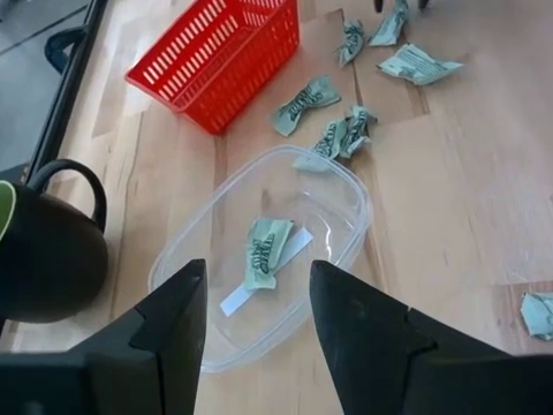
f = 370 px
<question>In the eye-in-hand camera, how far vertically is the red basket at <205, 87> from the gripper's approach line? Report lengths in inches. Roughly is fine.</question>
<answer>2 in up</answer>
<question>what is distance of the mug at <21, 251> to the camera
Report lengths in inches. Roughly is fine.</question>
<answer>10 in</answer>
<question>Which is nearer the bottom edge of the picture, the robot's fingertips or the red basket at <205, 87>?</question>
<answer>the robot's fingertips</answer>
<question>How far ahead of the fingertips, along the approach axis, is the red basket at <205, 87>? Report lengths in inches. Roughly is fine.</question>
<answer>9 in</answer>
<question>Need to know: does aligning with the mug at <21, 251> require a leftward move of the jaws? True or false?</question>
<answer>true</answer>
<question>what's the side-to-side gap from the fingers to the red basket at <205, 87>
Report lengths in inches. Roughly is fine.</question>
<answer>1 in to the left</answer>
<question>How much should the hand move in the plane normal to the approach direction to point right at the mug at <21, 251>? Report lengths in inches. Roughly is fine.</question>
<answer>6 in to the left, then 2 in down</answer>
